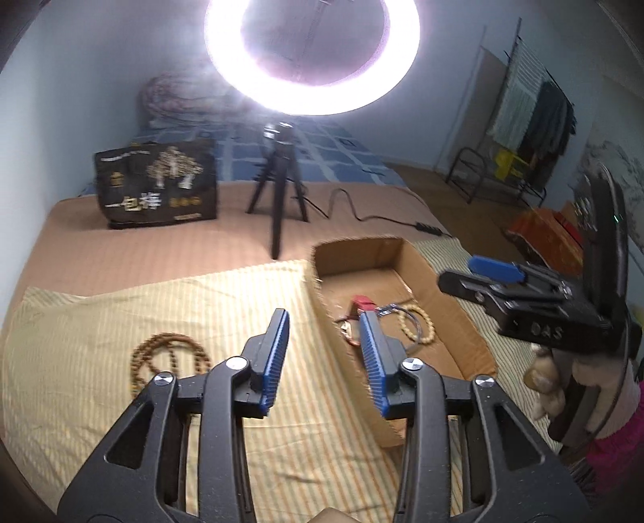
[request] Estimate the distance that separates the surface at 424,196 and the surface at 407,288. I need it in metres.
[reply] 1.339
[request] For my depth test, please say which of the surface at 424,196 and the surface at 267,351 is the farther object.
[reply] surface at 424,196
[request] Verify: the surface at 465,261 has smaller depth from the camera than the surface at 123,361. Reply YES or NO.
[reply] NO.
[request] Distance from camera to the surface at 502,232: does it exceed 4 meters? Reply YES or NO.
[reply] NO.
